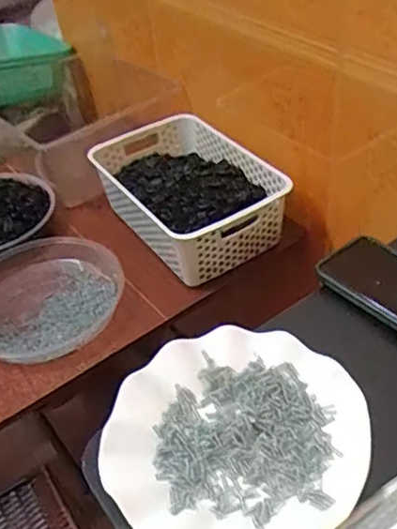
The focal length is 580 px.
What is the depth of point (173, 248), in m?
0.88
